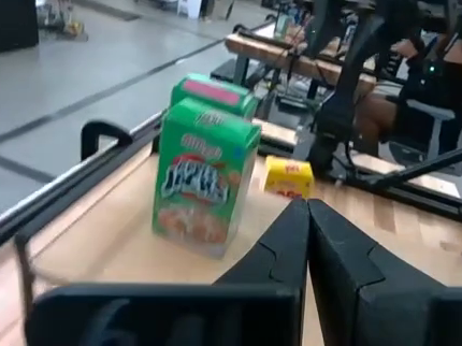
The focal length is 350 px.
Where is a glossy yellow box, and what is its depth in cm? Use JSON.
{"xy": [289, 181], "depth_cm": 53.1}
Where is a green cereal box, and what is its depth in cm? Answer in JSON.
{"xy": [210, 138], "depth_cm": 27.2}
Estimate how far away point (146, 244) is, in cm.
31.4
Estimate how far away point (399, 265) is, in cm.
6.5
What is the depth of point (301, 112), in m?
2.782
